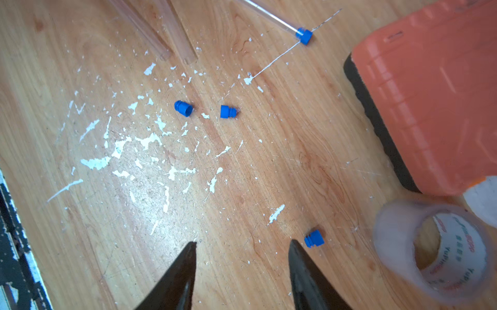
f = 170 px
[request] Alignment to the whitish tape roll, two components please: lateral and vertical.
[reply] right by 22.7 cm, down by 12.4 cm
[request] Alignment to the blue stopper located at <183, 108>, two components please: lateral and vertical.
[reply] left by 7.9 cm, up by 3.4 cm
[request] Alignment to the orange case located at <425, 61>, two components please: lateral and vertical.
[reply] right by 20.2 cm, up by 8.5 cm
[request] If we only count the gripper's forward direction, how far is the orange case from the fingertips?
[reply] about 15.4 cm
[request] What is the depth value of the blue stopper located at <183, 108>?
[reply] about 22.6 cm
